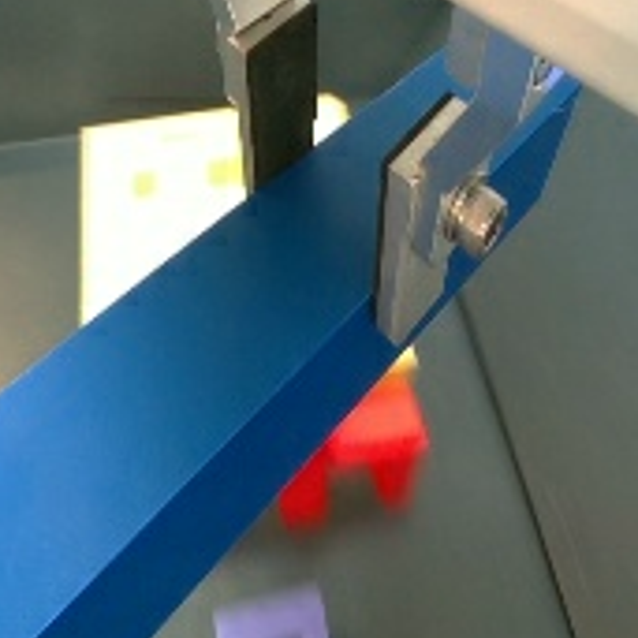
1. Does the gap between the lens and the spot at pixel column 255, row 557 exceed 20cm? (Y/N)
Y
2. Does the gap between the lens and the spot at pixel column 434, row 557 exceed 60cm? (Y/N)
N
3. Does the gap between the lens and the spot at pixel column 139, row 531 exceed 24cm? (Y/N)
N
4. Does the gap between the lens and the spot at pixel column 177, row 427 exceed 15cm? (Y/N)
N
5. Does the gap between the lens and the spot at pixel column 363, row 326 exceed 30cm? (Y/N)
N
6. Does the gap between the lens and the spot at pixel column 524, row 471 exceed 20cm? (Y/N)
Y
